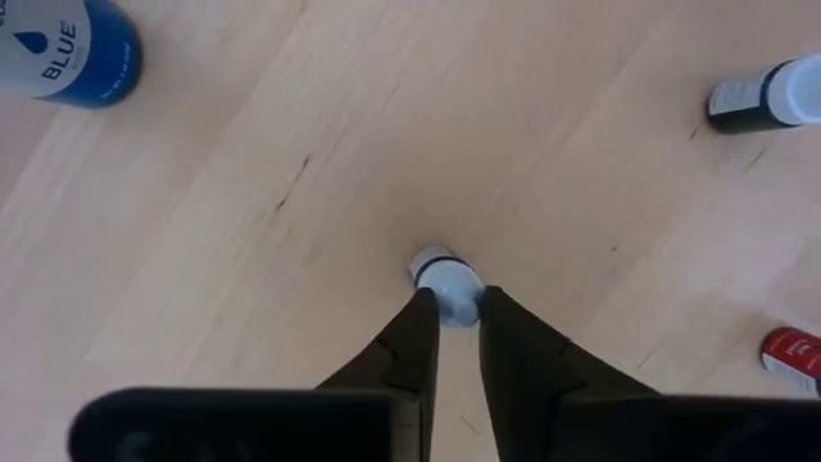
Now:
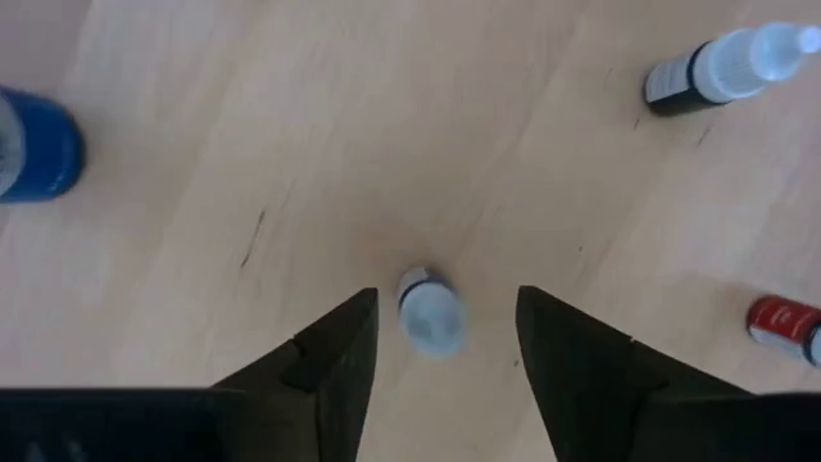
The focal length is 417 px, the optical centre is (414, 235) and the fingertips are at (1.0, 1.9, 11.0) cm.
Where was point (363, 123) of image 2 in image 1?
[421, 91]
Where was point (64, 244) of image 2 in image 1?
[106, 156]
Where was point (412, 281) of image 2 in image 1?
[434, 255]
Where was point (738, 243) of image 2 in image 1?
[768, 271]
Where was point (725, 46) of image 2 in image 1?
[810, 67]
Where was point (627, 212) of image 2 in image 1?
[666, 222]
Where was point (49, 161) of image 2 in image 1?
[108, 65]
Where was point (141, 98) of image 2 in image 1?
[207, 19]
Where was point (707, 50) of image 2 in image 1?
[789, 68]
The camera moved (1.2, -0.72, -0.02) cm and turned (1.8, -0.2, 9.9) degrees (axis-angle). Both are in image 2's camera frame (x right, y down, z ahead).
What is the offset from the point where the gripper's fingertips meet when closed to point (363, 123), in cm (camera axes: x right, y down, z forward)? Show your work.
Match in image 1: (421, 91)
Lens distortion: small
With the camera's turn undone = (421, 91) rotated by (-1.8, 0.2, -9.9) degrees = (399, 106)
Parallax in x = 399 - 363 = 36 px
Pixels from centre = 399 - 414 = -15 px
Depth = (focal length · move right - pixels from centre · move ahead) / parallax = (417 · 1.2 - (-15) · (-0.02)) / 36 = (500.4 - 0.3) / 36 = 500.1 / 36 = 13.9 cm
Right of the camera = (x - centre x) · depth / focal length = (363 - 414) · 13.9 / 417 = -1.7 cm
Down from the camera = (y - centre y) · depth / focal length = (123 - 235) · 13.9 / 417 = -3.7 cm
Offset = (right, down, depth) - fingertips = (-1.7, -3.7, 13.9) - (1.0, 1.9, 11.0) = (-2.7, -5.6, 2.9) cm
Between the fingers? no
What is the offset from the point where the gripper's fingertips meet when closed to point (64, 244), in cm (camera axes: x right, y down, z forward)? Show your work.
Match in image 1: (106, 156)
Lens distortion: small
With the camera's turn undone = (106, 156) rotated by (-1.8, 0.2, -9.9) degrees = (101, 223)
Parallax in x = 101 - 64 = 37 px
Pixels from centre = 101 - 414 = -313 px
Depth = (focal length · move right - pixels from centre · move ahead) / parallax = (417 · 1.2 - (-313) · (-0.02)) / 37 = (500.4 - 6.26) / 37 = 494.14 / 37 = 13.4 cm
Right of the camera ≈ -11.4 cm
Down from the camera ≈ 0.3 cm
Offset = (right, down, depth) - fingertips = (-11.4, 0.3, 13.4) - (1.0, 1.9, 11.0) = (-12.4, -1.6, 2.4) cm
Between the fingers? no
